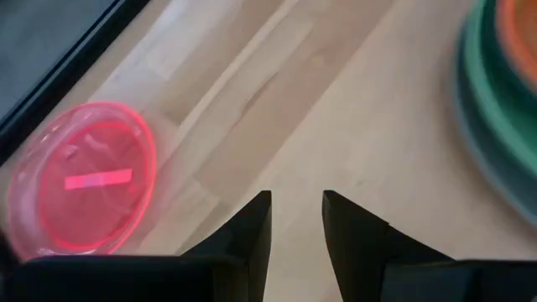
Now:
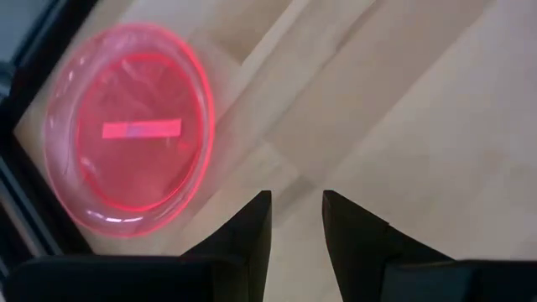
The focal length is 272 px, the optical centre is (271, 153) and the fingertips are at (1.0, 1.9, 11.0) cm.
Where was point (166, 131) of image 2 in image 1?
[119, 179]
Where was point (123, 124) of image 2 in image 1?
[83, 176]
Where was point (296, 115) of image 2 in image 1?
[217, 159]
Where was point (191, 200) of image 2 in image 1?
[135, 233]
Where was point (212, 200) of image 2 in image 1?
[152, 232]
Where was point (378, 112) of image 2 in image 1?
[272, 151]
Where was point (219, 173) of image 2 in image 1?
[159, 208]
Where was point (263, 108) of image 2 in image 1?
[194, 157]
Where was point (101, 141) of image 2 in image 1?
[63, 191]
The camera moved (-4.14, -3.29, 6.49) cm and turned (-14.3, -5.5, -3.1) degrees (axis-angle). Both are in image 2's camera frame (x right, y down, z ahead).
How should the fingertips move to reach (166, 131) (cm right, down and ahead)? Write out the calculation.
Same point in image 1: (119, 179)
Lens distortion: small
With the camera's turn undone = (119, 179) rotated by (14.3, 5.5, 3.1) degrees = (151, 104)
Parallax in y = 104 - 131 = -27 px
Pixels from centre = 104 - 153 = -49 px
Depth = (focal length * move down - pixels from centre * move ahead) / parallax = (272 * (-3.29) - (-49) * 6.49) / (-27) = (-894.88 - (-318.01)) / (-27) = -576.87 / (-27) = 21.4 cm
Right of the camera = (x - centre x) * depth / focal length = (166 - 271) * 21.4 / 272 = -8.3 cm
Down from the camera = (y - centre y) * depth / focal length = (131 - 153) * 21.4 / 272 = -1.7 cm
From the fingertips = (right, down, depth) - fingertips = (-8.3, -1.7, 21.4) - (1.0, 1.9, 11.0) = (-9.3, -3.6, 10.4) cm
Between the fingers? no
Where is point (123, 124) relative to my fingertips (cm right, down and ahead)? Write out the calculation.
Same point in image 1: (83, 176)
Lens distortion: small
With the camera's turn undone = (83, 176) rotated by (14.3, 5.5, 3.1) degrees = (118, 99)
Parallax in y = 99 - 124 = -25 px
Pixels from centre = 99 - 153 = -54 px
Depth = (focal length * move down - pixels from centre * move ahead) / parallax = (272 * (-3.29) - (-54) * 6.49) / (-25) = (-894.88 - (-350.46)) / (-25) = -544.42 / (-25) = 21.8 cm
Right of the camera = (x - centre x) * depth / focal length = (123 - 271) * 21.8 / 272 = -11.9 cm
Down from the camera = (y - centre y) * depth / focal length = (124 - 153) * 21.8 / 272 = -2.3 cm
From the fingertips = (right, down, depth) - fingertips = (-11.9, -2.3, 21.8) - (1.0, 1.9, 11.0) = (-12.9, -4.2, 10.8) cm
Between the fingers? no
